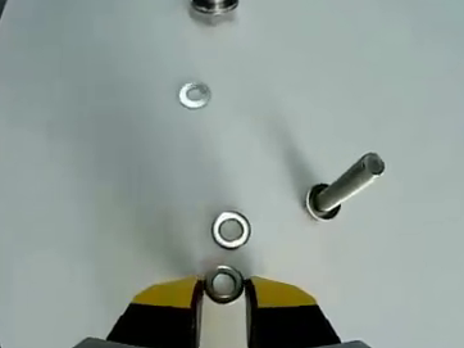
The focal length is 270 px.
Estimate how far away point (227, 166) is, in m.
0.147
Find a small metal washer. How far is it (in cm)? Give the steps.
Position in the image: (230, 216)
Edges: (212, 229), (250, 229)
Apparent size = 250 - 212 = 38 px
Real size: about 1.9 cm
Distance from the camera = focal length * real size / apparent size = 270 * 1.9 / 38 = 13.5 cm
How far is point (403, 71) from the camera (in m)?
0.173
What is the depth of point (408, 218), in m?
0.131
